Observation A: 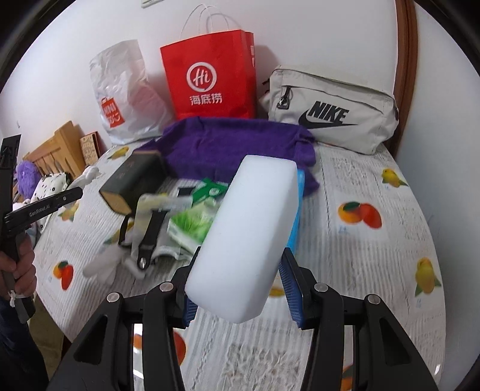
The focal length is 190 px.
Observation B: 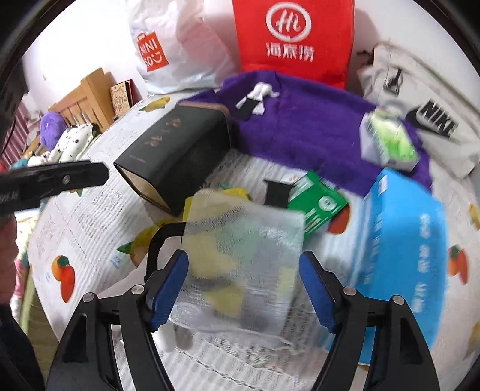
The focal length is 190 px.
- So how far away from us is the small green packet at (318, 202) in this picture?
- Depth: 171 millimetres.
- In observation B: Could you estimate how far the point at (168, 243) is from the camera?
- The camera is 134 millimetres from the point at (168, 243).
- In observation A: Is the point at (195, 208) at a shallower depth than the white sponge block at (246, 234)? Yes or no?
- no
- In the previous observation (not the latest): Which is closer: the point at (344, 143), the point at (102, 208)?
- That's the point at (102, 208).
